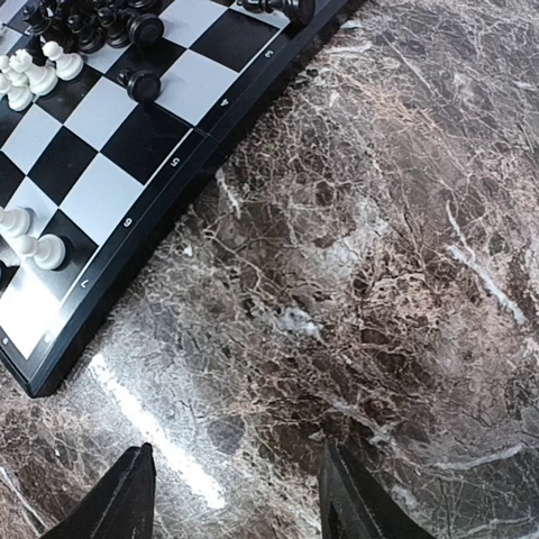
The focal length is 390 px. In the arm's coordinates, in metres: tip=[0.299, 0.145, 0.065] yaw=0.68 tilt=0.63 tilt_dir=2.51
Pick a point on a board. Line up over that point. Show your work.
Board: at (104, 168)
Where the gripper would land: (263, 420)
Error right in the image ~ -0.066 m
Error up in the image ~ 0.107 m
Image right, in the arm's axes = (cos(yaw), sin(yaw)) = (cos(0.68), sin(0.68)) = (0.778, 0.629)
Image up, in the arm's axes = (-sin(yaw), cos(yaw)) = (-0.629, 0.778)
Move = error right * image right + error up * image up = -0.066 * (0.778, 0.629) + 0.107 * (-0.629, 0.778) = (-0.119, 0.042) m
Target = tip + move = (0.299, 0.145) + (-0.119, 0.042) = (0.180, 0.187) m
Distance to move = sqrt((-0.119)**2 + 0.042**2) = 0.126 m
Lined up already (within 0.02 m)? 0.126 >= 0.02, so no
